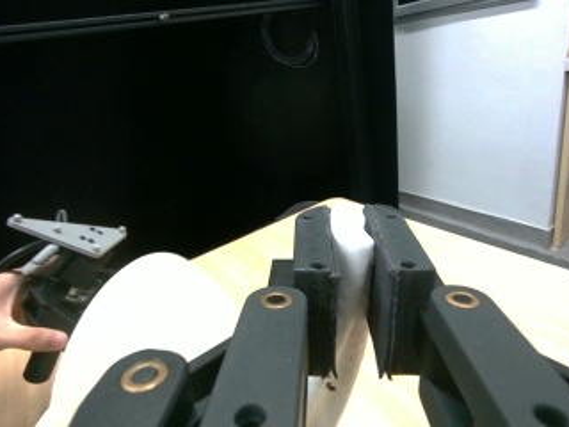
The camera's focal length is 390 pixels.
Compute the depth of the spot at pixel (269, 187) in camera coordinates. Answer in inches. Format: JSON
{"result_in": 63.1}
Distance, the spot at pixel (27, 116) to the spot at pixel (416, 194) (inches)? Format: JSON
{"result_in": 62.1}
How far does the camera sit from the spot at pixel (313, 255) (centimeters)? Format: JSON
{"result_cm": 8.3}
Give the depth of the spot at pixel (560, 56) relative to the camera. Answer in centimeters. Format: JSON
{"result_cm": 117.4}
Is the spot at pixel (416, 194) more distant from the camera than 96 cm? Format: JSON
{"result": true}
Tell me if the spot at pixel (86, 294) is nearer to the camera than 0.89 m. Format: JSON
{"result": true}
